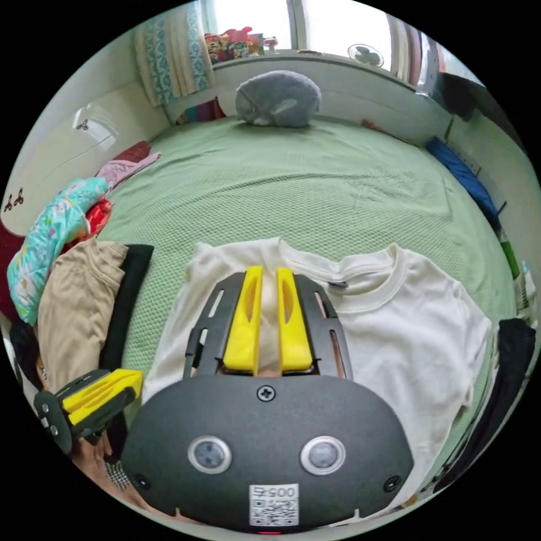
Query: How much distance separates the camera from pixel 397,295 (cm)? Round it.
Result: ~15 centimetres.
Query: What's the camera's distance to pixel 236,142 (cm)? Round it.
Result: ~43 centimetres.
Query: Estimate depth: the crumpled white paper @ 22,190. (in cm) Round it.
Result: Crumpled white paper not visible.
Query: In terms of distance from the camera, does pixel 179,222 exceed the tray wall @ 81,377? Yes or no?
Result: No tray wall visible.
